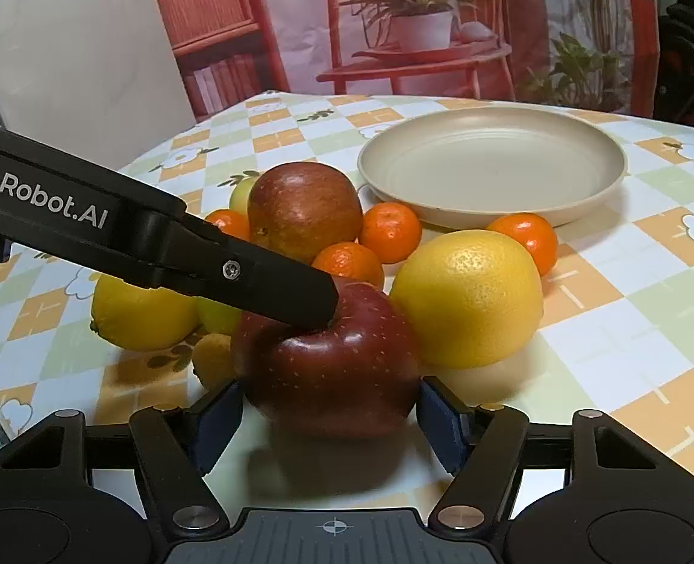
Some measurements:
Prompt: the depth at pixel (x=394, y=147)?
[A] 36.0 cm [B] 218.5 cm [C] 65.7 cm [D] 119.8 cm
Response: A

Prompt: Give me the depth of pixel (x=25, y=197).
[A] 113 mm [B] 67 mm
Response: B

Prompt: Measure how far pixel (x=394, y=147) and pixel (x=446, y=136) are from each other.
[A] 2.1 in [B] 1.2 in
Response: A

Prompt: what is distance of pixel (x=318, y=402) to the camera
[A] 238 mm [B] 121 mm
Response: B

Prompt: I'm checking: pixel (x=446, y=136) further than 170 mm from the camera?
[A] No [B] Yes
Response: B

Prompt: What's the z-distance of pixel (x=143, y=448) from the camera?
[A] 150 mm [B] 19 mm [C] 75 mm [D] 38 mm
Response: C

